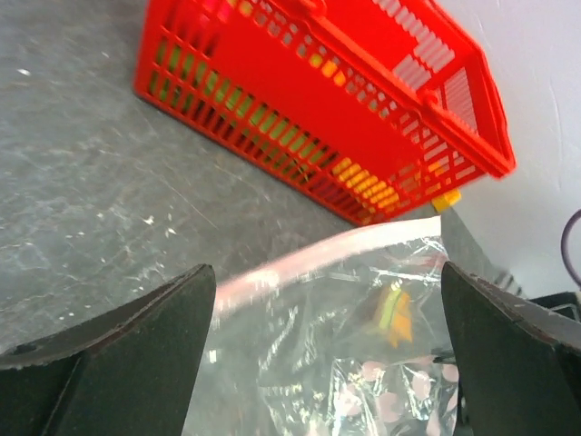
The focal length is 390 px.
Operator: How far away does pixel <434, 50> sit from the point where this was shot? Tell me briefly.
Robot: Pixel <434, 50> sits about 63.3 cm away.
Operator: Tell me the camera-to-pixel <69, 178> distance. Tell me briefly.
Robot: Somewhere near 40.9 cm.
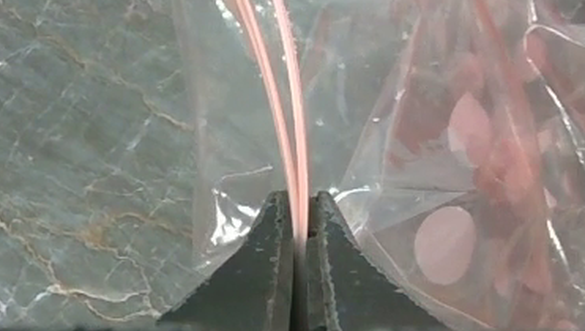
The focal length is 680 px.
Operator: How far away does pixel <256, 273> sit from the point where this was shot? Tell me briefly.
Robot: Pixel <256, 273> sits about 9.8 cm away.
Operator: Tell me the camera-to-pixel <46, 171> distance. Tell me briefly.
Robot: Somewhere near 31.6 cm.
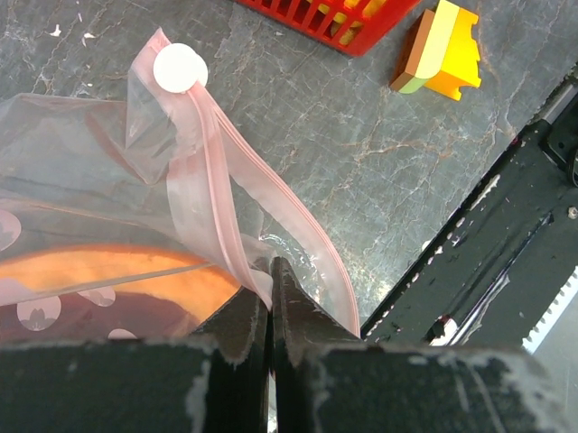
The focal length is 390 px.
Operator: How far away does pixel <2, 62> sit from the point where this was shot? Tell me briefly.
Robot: Pixel <2, 62> sits about 30.0 cm away.
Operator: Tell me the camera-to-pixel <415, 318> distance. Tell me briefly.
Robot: Somewhere near 33.5 cm.
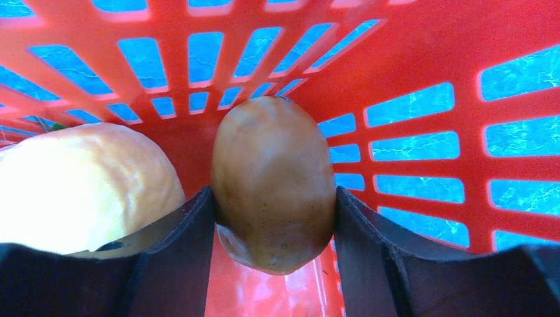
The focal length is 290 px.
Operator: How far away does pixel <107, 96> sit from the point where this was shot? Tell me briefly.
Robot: Pixel <107, 96> sits about 9.4 cm away.
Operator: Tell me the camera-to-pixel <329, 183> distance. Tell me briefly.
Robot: Somewhere near 12.7 cm.
